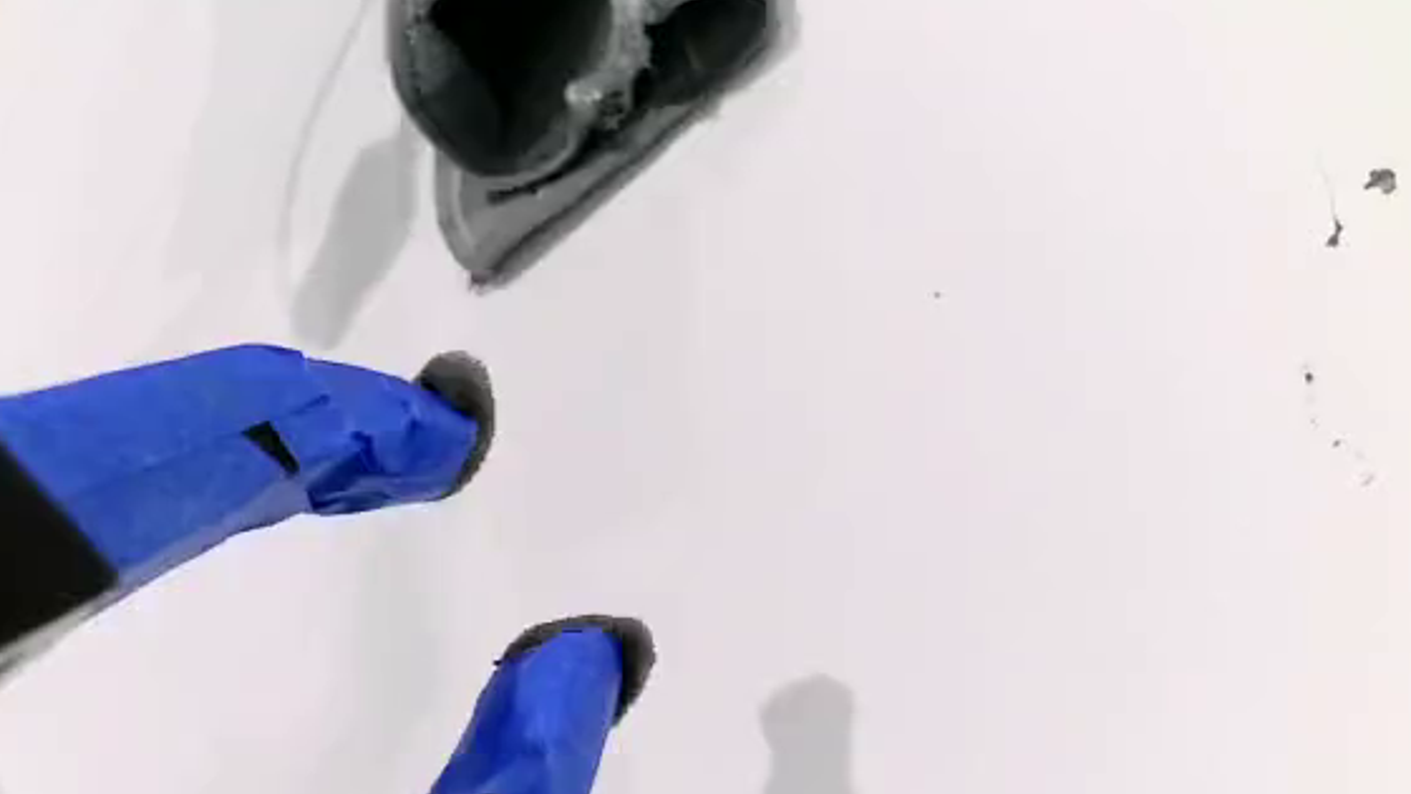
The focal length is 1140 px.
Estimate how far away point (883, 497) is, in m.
0.203
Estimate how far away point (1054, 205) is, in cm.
19.1
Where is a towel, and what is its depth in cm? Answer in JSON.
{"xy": [585, 46], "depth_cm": 26.3}
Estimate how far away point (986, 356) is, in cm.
19.5
